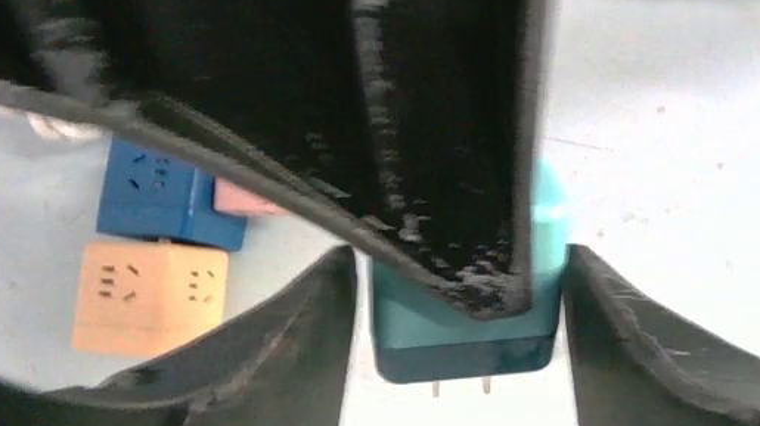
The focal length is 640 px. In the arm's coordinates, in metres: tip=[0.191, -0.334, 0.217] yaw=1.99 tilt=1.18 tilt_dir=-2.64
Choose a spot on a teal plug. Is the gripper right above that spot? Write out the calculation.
Teal plug: at (461, 345)
Going straight down, the gripper lands at: (460, 259)
Gap right in the picture ≈ 0.002 m
Gap up in the picture ≈ -0.021 m
Picture right, in the arm's axes = (cos(yaw), sin(yaw)) = (cos(1.99), sin(1.99)) = (-0.407, 0.913)
Picture up, in the arm's axes = (-sin(yaw), cos(yaw)) = (-0.913, -0.407)
Move = gap right * picture right + gap up * picture up = 0.002 * (-0.407, 0.913) + (-0.021) * (-0.913, -0.407) = (0.018, 0.010) m
New position = tip + move = (0.191, -0.334) + (0.018, 0.010) = (0.209, -0.324) m
Distance to move = sqrt(0.018^2 + 0.010^2) = 0.021 m
Lined up (within 0.02 m)? 0.021 >= 0.02, so no
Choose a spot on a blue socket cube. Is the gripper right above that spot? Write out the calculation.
Blue socket cube: at (151, 190)
Going straight down, the gripper lands at: (460, 259)
Gap right in the picture ≈ -0.197 m
Gap up in the picture ≈ 0.066 m
Picture right, in the arm's axes = (cos(yaw), sin(yaw)) = (cos(1.99), sin(1.99)) = (-0.407, 0.913)
Picture up, in the arm's axes = (-sin(yaw), cos(yaw)) = (-0.913, -0.407)
Move = gap right * picture right + gap up * picture up = -0.197 * (-0.407, 0.913) + 0.066 * (-0.913, -0.407) = (0.020, -0.207) m
New position = tip + move = (0.191, -0.334) + (0.020, -0.207) = (0.211, -0.541) m
Distance to move = sqrt(0.020^2 + (-0.207)^2) = 0.208 m
Lined up (within 0.02 m)? 0.208 >= 0.02, so no
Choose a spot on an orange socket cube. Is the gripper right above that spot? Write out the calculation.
Orange socket cube: at (148, 297)
Going straight down, the gripper lands at: (460, 259)
Gap right in the picture ≈ -0.188 m
Gap up in the picture ≈ 0.009 m, ignoring height (the point only appears below the landing spot because of the viewpoint)
Picture right, in the arm's axes = (cos(yaw), sin(yaw)) = (cos(1.99), sin(1.99)) = (-0.407, 0.913)
Picture up, in the arm's axes = (-sin(yaw), cos(yaw)) = (-0.913, -0.407)
Move = gap right * picture right + gap up * picture up = -0.188 * (-0.407, 0.913) + 0.009 * (-0.913, -0.407) = (0.068, -0.175) m
New position = tip + move = (0.191, -0.334) + (0.068, -0.175) = (0.259, -0.509) m
Distance to move = sqrt(0.068^2 + (-0.175)^2) = 0.188 m
Lined up (within 0.02 m)? 0.188 >= 0.02, so no
